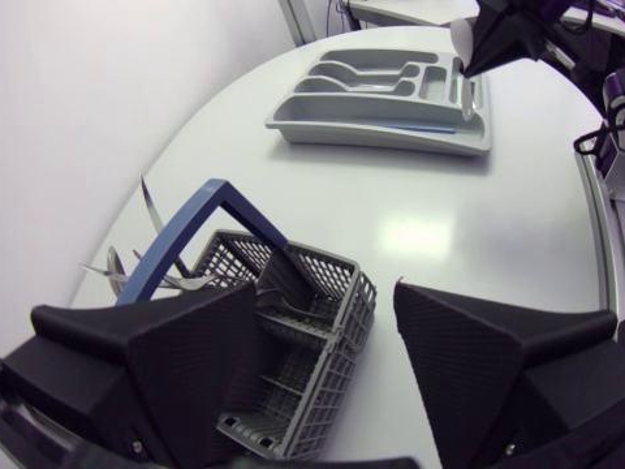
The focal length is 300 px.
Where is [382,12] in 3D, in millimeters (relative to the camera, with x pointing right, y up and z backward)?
(257, 831, -858)

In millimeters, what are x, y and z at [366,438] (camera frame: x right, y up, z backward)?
(50, -201, -236)

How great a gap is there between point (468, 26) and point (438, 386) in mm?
289

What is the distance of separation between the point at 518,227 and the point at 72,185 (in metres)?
0.806

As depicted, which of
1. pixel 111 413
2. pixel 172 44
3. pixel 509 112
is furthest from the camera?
pixel 172 44

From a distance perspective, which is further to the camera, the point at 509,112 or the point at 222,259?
the point at 509,112

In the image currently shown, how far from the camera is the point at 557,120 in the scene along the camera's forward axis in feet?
1.140

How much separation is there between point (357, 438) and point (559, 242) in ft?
1.030

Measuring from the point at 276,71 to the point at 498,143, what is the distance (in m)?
0.613

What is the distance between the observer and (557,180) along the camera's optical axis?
300mm

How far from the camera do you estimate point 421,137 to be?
0.362 metres

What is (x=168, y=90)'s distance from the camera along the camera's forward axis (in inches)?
26.23

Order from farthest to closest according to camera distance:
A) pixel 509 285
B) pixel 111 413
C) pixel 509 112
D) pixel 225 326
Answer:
pixel 509 112 > pixel 509 285 > pixel 225 326 > pixel 111 413

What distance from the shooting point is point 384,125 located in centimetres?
45.3

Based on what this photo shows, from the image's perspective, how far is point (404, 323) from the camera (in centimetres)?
9.7

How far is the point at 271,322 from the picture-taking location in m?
0.227

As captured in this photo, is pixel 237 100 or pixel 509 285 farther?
pixel 237 100

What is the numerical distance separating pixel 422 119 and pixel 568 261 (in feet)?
1.004

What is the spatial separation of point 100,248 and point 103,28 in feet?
1.715

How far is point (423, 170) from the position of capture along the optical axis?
38.5cm

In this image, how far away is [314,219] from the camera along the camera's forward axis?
0.400m

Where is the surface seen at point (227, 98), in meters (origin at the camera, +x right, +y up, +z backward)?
(-0.237, 0.367, -0.721)

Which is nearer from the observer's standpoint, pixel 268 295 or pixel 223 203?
pixel 223 203
